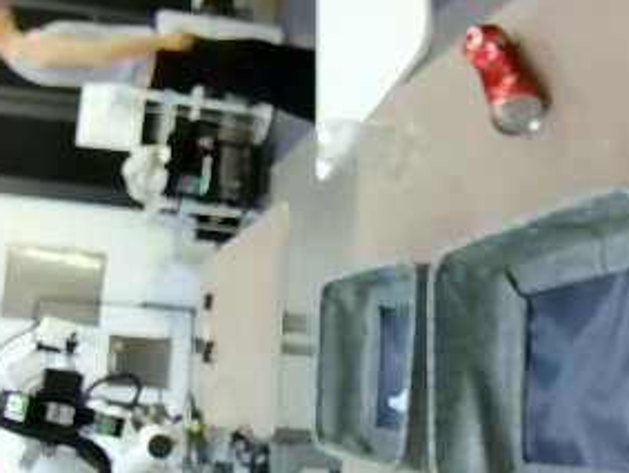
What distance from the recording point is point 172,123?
5.43 metres

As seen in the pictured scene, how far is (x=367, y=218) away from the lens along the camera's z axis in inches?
46.18

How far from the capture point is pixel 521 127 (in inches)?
30.29

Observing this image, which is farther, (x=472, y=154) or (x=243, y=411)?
(x=243, y=411)

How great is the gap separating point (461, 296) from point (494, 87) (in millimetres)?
205

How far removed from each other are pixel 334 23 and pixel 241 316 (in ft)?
2.91

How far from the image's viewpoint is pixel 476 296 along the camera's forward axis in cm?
74.3

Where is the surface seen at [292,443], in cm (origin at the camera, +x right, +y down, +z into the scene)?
(-5.6, 51.2, 197.9)

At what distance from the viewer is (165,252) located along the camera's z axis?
243.38 inches

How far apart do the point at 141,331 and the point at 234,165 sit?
1.51 metres

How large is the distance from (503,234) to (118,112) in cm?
507.3

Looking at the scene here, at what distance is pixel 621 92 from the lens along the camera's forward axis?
64.1 centimetres

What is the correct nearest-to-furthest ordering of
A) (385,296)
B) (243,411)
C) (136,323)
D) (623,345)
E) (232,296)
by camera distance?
(623,345), (385,296), (243,411), (232,296), (136,323)

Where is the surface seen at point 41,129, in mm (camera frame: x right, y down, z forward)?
(-2071, -848, 5955)

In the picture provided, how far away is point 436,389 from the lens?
71.1cm

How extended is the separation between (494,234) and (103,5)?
5342mm

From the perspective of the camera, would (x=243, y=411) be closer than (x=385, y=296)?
No

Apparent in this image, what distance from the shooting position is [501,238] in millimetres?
660

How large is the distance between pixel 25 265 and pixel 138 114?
1.45m

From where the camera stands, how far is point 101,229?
604.4cm

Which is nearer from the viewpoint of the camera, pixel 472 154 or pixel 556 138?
pixel 556 138

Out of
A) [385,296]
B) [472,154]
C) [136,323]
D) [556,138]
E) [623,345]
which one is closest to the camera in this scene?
[623,345]

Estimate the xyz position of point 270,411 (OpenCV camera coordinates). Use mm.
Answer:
(-110, 427, 1954)
